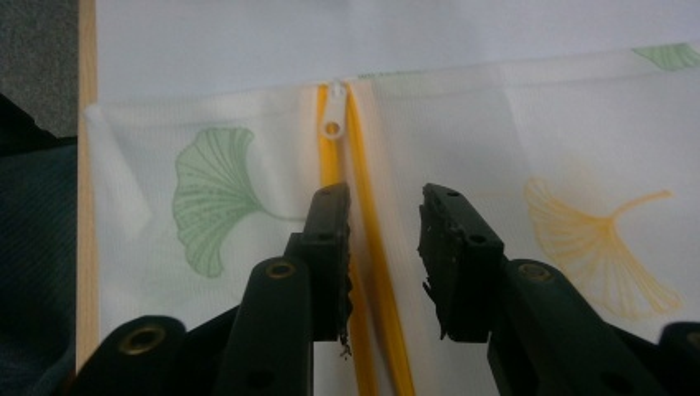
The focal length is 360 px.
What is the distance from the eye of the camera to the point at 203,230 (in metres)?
0.130

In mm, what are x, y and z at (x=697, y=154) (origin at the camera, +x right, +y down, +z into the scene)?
(146, -18, 149)

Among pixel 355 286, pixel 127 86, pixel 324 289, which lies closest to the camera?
pixel 324 289

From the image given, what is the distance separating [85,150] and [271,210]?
0.076m

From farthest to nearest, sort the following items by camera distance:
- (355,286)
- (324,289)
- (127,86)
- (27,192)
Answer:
1. (27,192)
2. (127,86)
3. (355,286)
4. (324,289)

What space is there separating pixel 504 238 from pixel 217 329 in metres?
0.111

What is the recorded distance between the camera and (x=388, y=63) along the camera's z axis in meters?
0.155

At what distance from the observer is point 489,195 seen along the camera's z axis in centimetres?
14.1

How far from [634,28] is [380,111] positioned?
127mm

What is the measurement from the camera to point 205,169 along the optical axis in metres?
0.136

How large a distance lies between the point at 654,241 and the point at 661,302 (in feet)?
0.076

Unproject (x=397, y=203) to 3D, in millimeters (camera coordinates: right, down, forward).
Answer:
(17, 2, 126)

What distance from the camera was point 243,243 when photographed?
0.130 metres

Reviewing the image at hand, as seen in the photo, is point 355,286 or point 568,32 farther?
point 568,32

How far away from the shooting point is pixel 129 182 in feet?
0.437

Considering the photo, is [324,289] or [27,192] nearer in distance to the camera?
[324,289]

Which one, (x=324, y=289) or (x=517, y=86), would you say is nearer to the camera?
(x=324, y=289)

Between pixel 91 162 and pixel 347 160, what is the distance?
0.317ft

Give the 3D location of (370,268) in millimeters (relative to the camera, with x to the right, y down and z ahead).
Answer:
(7, 23, 116)

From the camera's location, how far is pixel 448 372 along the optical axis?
10.8 cm

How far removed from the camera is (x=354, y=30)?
0.518 ft

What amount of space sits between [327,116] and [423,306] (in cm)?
7.9

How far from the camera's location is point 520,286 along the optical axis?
6.4cm
